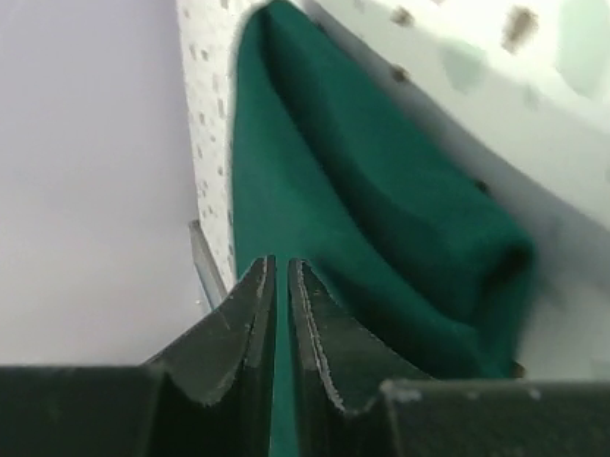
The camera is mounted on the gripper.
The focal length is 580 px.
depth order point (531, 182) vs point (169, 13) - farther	point (169, 13)
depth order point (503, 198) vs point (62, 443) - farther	point (503, 198)
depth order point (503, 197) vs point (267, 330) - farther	point (503, 197)
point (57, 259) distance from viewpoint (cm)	80.4
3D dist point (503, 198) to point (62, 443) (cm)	15.4
